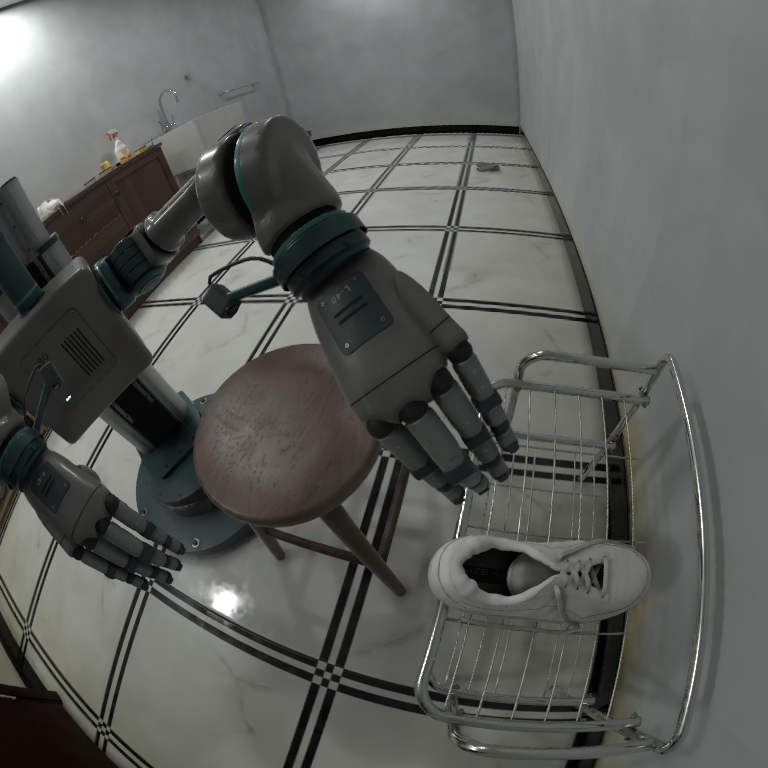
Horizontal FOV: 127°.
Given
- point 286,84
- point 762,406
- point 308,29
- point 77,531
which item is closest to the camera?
point 77,531

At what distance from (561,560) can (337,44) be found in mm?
4414

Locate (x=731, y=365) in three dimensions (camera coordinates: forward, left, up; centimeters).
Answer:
(30.9, -48.7, 2.6)

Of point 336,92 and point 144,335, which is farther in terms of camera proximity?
point 336,92

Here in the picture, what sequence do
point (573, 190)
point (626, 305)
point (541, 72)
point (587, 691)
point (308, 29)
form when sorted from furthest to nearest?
1. point (308, 29)
2. point (541, 72)
3. point (573, 190)
4. point (626, 305)
5. point (587, 691)

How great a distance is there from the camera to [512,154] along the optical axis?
2346 millimetres

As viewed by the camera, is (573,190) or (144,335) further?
(144,335)

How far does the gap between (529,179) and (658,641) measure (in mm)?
2490

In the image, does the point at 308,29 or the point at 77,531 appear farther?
the point at 308,29

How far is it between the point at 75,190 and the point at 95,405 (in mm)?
2059

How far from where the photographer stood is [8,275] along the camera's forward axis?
11.84 inches

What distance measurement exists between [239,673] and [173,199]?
997 mm

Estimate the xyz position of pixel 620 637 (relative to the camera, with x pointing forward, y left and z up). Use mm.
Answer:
(434, -463, -497)

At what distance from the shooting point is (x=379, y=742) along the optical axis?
448 mm

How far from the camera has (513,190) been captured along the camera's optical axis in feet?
5.984

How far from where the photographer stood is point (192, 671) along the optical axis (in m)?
0.567

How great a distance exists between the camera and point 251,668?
57.9 centimetres

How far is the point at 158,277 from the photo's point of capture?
0.525 metres

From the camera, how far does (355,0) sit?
6.353 ft

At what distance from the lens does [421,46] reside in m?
2.302

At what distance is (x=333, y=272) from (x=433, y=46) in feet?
13.020

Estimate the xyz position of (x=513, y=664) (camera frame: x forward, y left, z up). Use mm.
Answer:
(522, -272, -589)

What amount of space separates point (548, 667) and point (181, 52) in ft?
13.421
